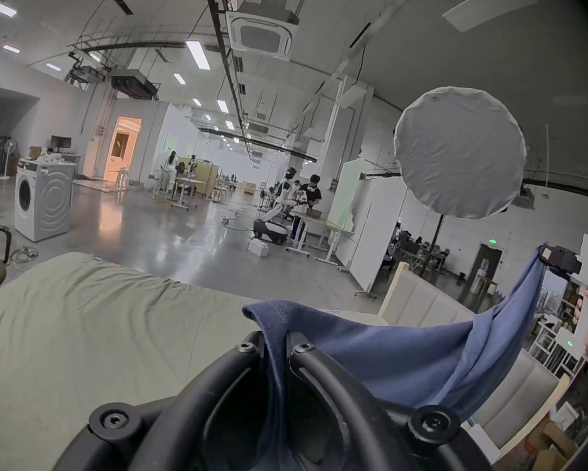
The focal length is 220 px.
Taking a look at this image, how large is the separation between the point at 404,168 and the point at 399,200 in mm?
1685

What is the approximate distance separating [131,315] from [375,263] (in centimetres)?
295.6

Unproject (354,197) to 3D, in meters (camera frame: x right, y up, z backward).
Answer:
(1.236, 0.776, -4.277)

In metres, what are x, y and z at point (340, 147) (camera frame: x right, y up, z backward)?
(1.311, 2.387, -5.580)

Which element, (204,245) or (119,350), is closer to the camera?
(119,350)

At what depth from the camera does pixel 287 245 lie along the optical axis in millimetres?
4426

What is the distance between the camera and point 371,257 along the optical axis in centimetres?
314.0

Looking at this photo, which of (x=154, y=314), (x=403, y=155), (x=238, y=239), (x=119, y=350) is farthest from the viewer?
(x=238, y=239)

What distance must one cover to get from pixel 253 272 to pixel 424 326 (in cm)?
209.0

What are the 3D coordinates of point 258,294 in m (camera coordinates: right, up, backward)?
(-0.363, -0.617, -2.178)

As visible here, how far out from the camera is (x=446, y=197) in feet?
3.742

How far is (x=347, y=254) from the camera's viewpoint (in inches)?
158.18

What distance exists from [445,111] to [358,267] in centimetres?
284.9

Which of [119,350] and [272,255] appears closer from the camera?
[119,350]

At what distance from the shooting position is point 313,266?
3649 mm

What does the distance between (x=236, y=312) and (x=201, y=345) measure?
28.3cm

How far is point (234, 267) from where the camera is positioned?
2.648m

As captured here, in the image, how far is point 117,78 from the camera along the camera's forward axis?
11.522 ft

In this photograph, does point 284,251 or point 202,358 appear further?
point 284,251

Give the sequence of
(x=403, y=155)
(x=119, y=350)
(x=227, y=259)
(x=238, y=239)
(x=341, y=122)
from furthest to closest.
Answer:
(x=341, y=122) > (x=238, y=239) > (x=227, y=259) > (x=403, y=155) > (x=119, y=350)

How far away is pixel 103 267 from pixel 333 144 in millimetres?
5794

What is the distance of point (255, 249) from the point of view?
10.971ft

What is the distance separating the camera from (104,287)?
0.667 metres
